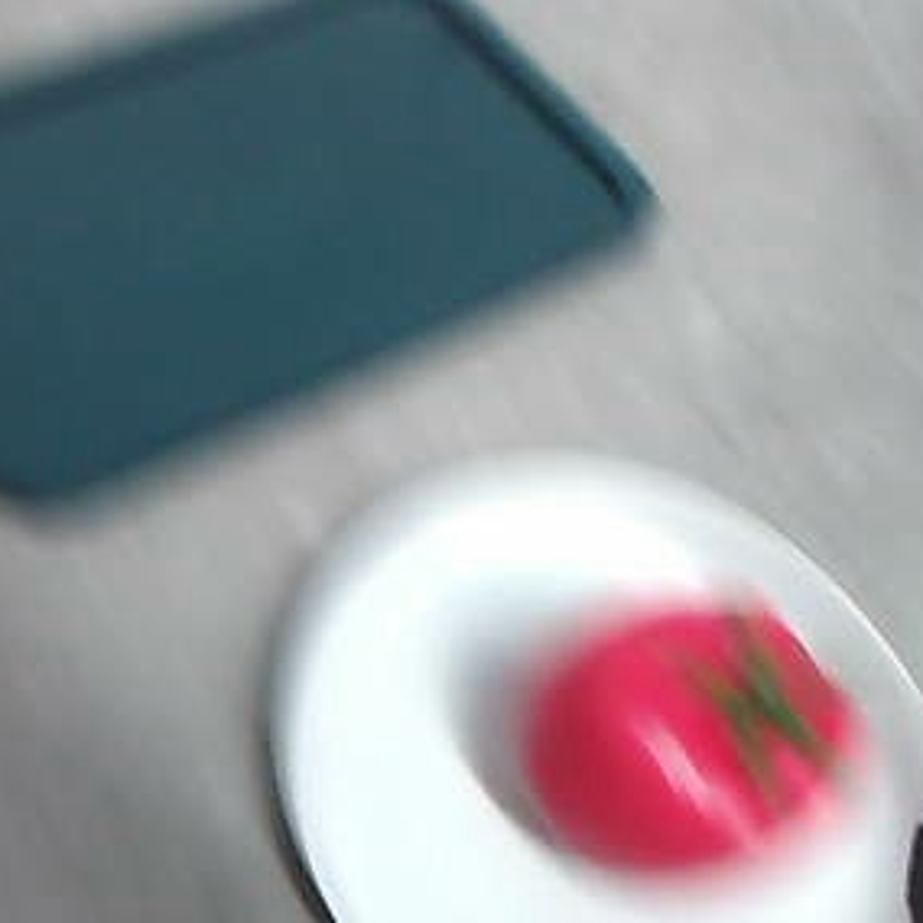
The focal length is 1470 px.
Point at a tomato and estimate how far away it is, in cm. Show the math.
Pixel: (687, 732)
Opposite edges: (550, 817), (814, 663)
Apparent size = √((814 − 550)² + (817 − 663)²) = 306 px
Physical size ≈ 7.7 cm
Distance from the camera = focal length × physical size ÷ apparent size = 1470 × 7.7 ÷ 306 = 37.0 cm
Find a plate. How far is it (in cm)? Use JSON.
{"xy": [414, 797], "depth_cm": 39.1}
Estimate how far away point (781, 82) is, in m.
0.60
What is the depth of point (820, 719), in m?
0.37
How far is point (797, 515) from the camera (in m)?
0.48
